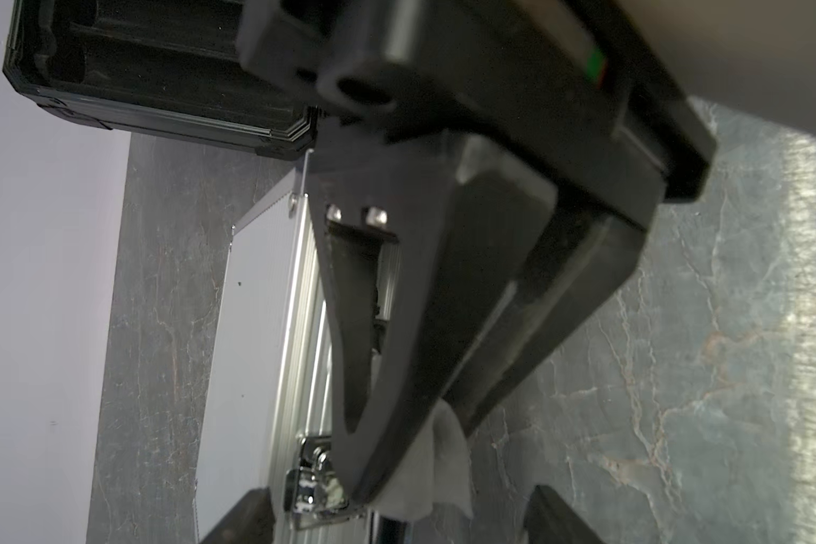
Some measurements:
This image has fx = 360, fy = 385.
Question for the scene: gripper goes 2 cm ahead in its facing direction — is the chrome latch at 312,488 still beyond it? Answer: No
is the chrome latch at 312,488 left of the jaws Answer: Yes
